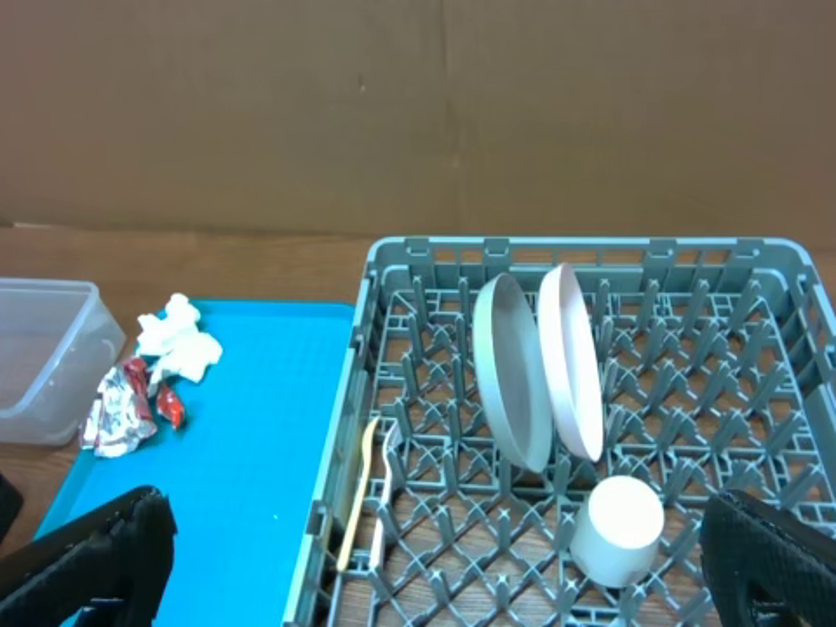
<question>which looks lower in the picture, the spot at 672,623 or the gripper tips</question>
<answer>the spot at 672,623</answer>
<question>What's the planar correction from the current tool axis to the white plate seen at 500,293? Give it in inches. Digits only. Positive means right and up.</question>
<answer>[2.2, -5.1]</answer>
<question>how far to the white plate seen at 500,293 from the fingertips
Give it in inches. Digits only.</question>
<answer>16.9</answer>
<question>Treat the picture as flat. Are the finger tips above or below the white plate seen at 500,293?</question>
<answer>below</answer>
